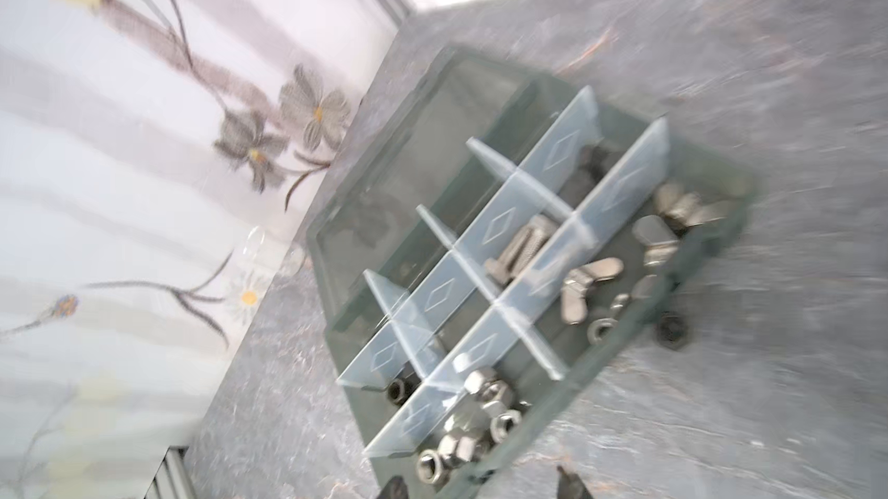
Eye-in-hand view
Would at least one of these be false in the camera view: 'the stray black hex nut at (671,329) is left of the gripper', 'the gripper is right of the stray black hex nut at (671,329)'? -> yes
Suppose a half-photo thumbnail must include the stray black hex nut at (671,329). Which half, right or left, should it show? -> right
